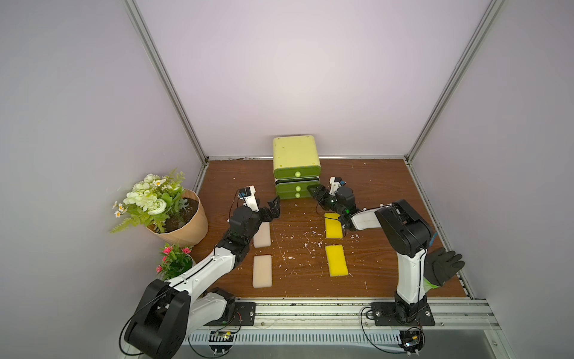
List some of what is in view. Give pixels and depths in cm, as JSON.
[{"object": "aluminium front rail", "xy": [273, 315], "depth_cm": 76.3}, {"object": "tan paper flower pot", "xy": [194, 232], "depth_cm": 79.2}, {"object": "white flower bouquet", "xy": [151, 201], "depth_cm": 66.9}]
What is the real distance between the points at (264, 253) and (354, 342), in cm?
43.1
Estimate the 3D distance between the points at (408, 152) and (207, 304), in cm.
120.9
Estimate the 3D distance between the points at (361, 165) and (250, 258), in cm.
76.4
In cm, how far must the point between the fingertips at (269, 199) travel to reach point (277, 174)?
12.2
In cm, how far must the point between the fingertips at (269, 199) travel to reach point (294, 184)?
15.6
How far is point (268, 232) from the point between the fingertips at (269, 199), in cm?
18.0
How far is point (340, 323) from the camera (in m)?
0.741
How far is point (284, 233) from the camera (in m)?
0.943
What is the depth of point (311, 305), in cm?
78.1
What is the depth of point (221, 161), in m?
1.266
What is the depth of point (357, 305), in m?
0.782
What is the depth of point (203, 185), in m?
1.136
